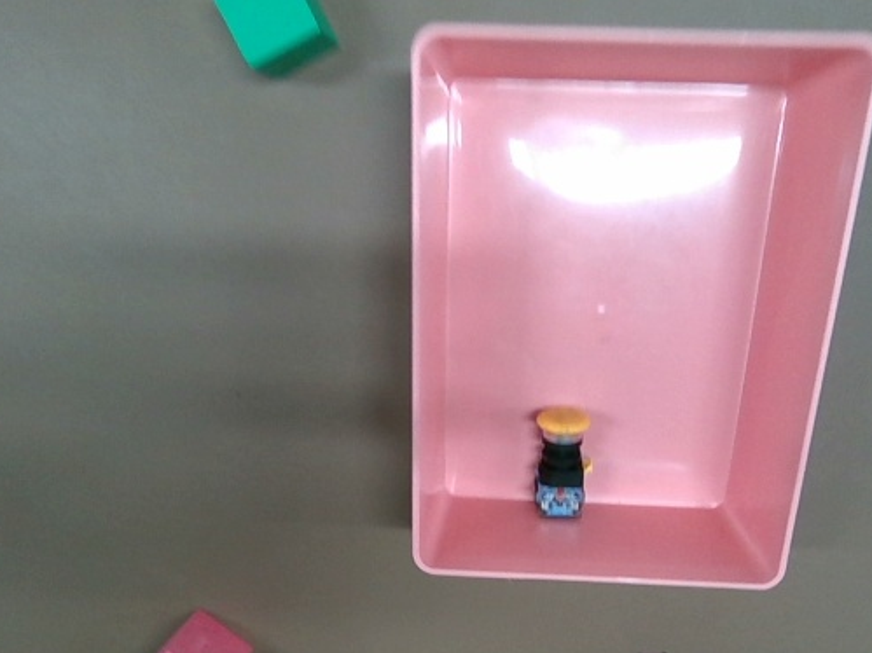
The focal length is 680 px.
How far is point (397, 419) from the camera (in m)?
0.518
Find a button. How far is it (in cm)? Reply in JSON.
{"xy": [561, 465], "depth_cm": 49.6}
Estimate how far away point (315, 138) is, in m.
0.455
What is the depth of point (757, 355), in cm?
47.3
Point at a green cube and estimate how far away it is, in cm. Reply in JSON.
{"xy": [278, 28], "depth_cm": 39.4}
